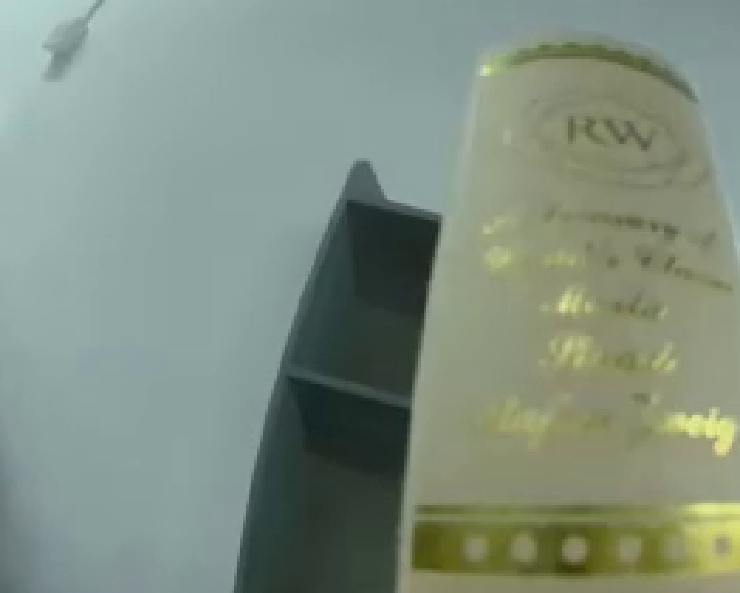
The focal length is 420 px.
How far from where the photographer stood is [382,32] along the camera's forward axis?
2.633 ft

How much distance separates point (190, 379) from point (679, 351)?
29.15 inches

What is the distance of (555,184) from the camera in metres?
0.073

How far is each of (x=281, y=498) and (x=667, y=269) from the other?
555 mm

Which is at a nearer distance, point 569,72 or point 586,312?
point 586,312

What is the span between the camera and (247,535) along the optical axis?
46.7cm

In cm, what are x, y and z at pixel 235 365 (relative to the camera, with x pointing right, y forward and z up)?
(-20.4, 68.8, -9.8)

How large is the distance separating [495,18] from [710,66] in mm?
428

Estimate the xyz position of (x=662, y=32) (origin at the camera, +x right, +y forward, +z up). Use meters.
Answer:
(0.506, 0.680, 0.569)

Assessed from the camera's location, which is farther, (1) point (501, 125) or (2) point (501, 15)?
(2) point (501, 15)

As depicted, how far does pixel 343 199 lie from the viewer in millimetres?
549

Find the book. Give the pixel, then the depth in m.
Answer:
(588, 520), 0.042 m

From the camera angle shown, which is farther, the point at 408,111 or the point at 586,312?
the point at 408,111

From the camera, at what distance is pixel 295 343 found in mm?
513

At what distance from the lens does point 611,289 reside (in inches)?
2.25

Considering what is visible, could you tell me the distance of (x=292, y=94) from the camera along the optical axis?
2.636 feet

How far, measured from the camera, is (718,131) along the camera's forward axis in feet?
1.948

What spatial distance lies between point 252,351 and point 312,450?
0.584 feet
